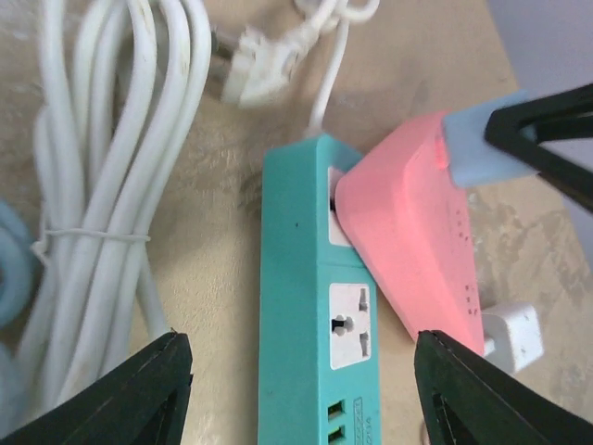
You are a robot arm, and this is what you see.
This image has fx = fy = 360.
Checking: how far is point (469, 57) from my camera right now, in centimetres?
About 31.5 cm
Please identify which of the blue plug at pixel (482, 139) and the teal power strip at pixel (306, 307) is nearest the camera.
The teal power strip
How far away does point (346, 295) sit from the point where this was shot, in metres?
About 0.152 m
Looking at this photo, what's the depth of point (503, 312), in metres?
About 0.246 m
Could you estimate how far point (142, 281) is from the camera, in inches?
About 4.9 in
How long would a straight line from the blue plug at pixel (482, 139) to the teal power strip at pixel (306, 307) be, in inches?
About 5.0 in
